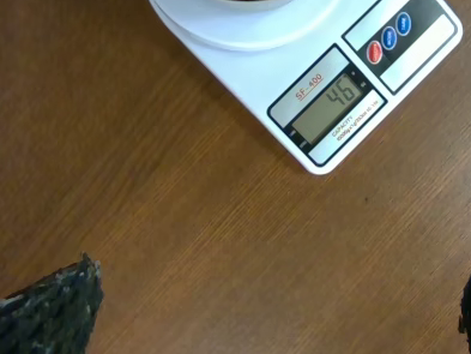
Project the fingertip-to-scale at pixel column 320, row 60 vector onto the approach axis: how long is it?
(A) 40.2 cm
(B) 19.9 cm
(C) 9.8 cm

(B) 19.9 cm

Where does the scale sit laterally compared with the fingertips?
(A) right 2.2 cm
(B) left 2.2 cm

(A) right 2.2 cm

